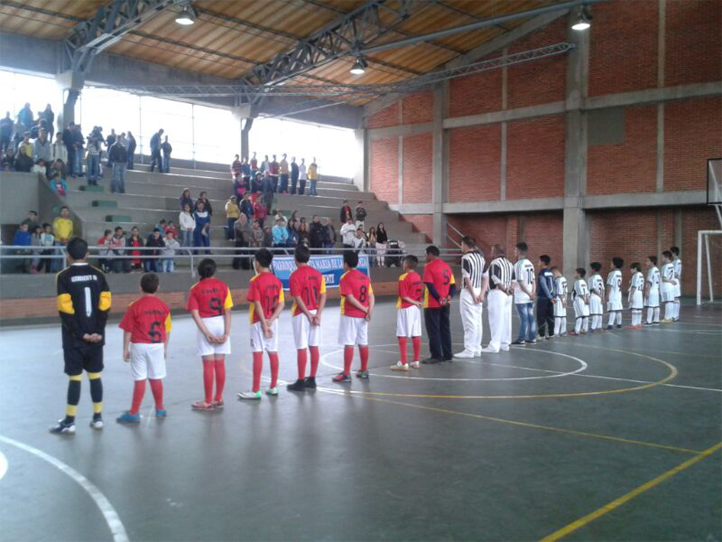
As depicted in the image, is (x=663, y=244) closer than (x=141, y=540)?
No

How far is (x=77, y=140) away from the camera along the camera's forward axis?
2503 cm

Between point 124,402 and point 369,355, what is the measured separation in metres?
5.14

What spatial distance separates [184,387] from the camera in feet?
32.5

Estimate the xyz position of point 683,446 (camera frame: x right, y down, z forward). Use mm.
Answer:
(3126, 1704, 6938)

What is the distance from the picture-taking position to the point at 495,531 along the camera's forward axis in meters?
4.85

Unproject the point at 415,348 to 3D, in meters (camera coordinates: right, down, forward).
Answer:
(0.89, 1.26, 11.58)

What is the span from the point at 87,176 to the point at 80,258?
782 inches

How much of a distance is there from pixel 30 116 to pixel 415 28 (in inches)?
626

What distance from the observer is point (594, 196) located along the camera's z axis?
102 ft

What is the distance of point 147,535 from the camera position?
15.6 feet

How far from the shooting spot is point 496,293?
536 inches

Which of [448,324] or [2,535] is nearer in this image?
[2,535]

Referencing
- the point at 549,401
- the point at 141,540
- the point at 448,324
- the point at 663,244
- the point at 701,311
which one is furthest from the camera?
the point at 663,244

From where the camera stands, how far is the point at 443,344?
12.2 m

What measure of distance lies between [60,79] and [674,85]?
24.2m

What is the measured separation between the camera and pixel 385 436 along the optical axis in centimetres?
729

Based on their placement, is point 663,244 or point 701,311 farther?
point 663,244

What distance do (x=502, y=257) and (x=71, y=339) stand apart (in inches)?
339

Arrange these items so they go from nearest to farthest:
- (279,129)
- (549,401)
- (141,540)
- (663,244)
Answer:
(141,540) < (549,401) < (663,244) < (279,129)

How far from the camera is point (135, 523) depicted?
16.3 ft

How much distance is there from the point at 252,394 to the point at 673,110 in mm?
25855

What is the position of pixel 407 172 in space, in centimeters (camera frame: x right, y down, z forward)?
(248, -528, 3841)
